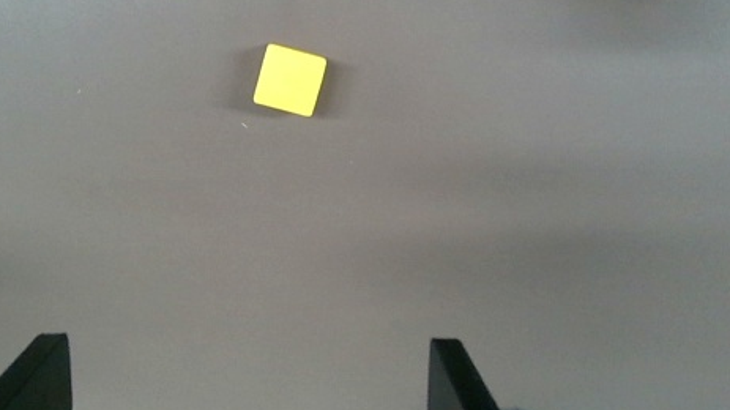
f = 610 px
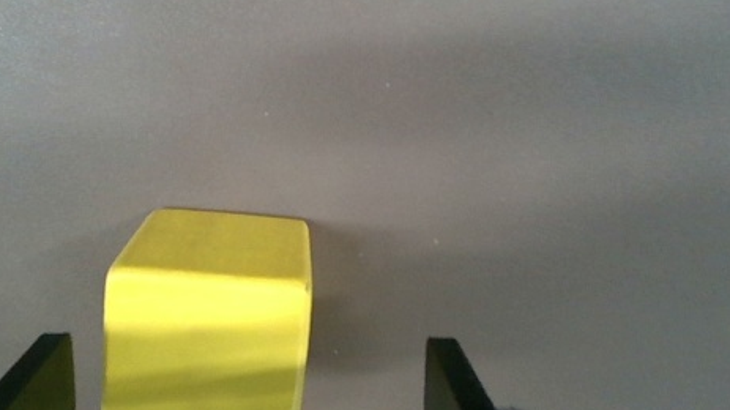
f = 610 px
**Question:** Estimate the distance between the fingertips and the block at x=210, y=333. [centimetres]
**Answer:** 2.3 cm

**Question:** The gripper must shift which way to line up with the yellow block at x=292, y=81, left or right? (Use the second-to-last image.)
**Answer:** right

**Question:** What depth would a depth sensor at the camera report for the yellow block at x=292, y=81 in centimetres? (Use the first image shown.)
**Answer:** 49.7 cm

